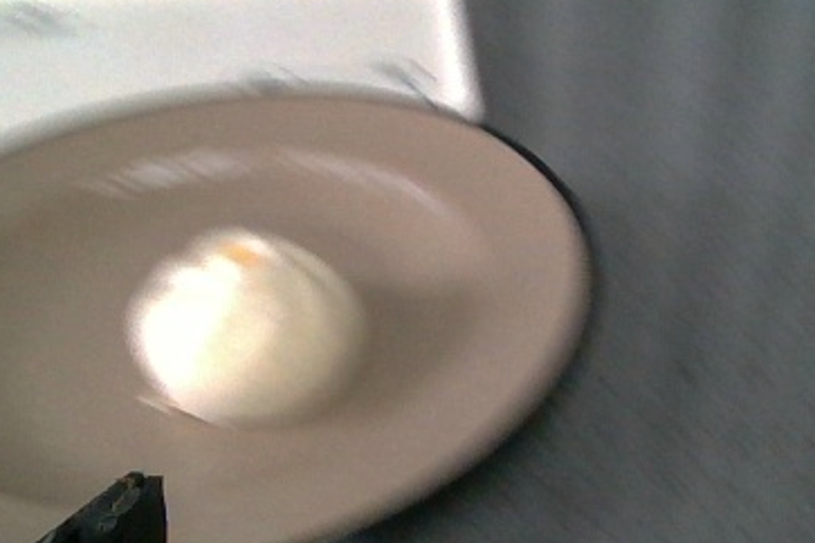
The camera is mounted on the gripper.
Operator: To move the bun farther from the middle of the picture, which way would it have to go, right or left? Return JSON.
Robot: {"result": "left"}
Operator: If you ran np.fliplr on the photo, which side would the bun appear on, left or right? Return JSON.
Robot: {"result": "right"}
